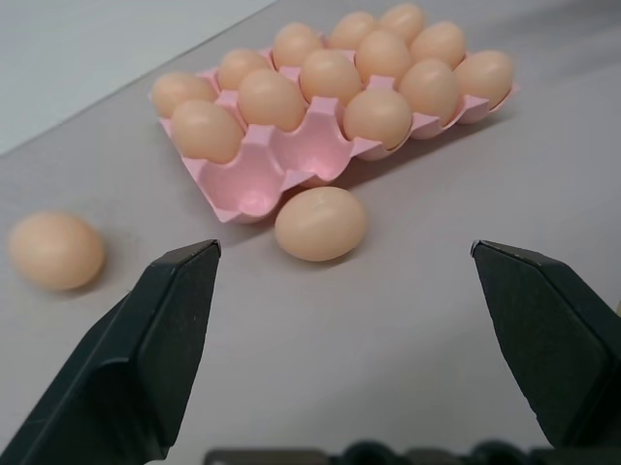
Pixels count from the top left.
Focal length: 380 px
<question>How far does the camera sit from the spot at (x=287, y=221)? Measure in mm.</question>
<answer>191 mm</answer>
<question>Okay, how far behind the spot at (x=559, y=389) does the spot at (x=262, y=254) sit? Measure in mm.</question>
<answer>143 mm</answer>
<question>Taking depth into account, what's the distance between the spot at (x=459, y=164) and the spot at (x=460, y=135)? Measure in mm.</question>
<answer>31 mm</answer>
